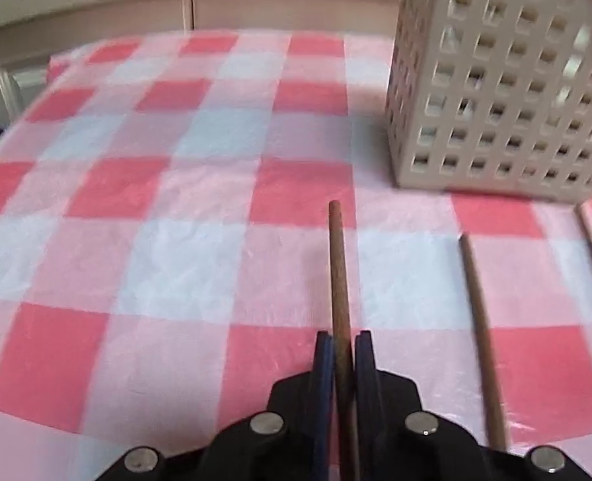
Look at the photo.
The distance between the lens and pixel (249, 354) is 16 cm.
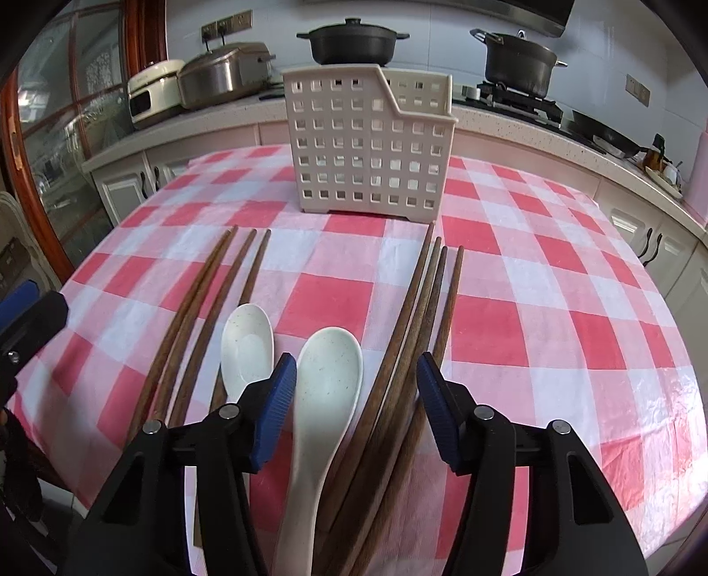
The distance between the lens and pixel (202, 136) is 46 cm.
